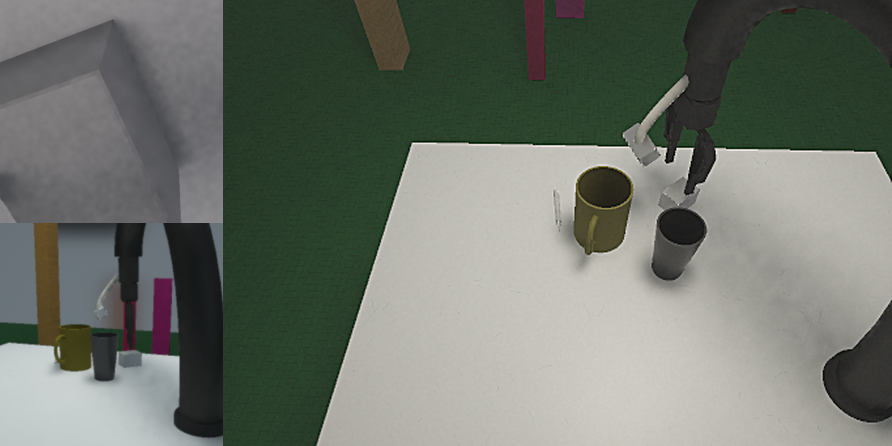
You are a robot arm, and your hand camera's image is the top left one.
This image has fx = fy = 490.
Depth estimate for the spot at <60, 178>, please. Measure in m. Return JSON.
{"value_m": 0.118}
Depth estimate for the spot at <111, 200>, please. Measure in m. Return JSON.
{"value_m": 0.120}
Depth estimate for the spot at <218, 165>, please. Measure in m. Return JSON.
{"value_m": 0.155}
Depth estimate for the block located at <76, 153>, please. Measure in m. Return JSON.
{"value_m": 0.114}
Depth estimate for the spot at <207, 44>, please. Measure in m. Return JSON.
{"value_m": 0.137}
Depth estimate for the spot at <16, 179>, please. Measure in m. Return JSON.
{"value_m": 0.119}
